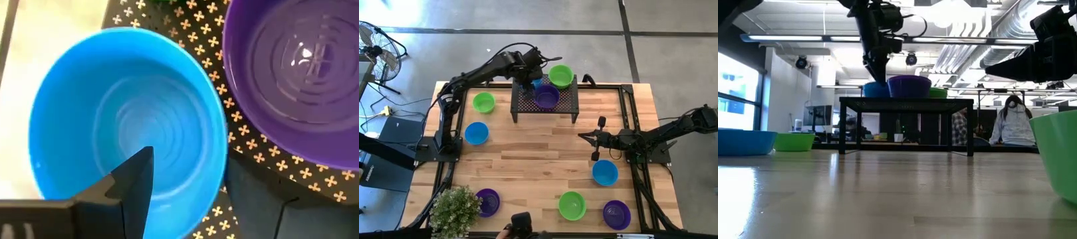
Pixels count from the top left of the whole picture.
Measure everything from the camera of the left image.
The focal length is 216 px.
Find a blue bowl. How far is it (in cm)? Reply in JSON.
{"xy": [124, 113], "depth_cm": 14.6}
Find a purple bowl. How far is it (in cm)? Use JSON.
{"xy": [309, 73], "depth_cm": 13.8}
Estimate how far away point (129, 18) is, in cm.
16.7
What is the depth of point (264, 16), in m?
0.14
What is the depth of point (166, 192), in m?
0.14
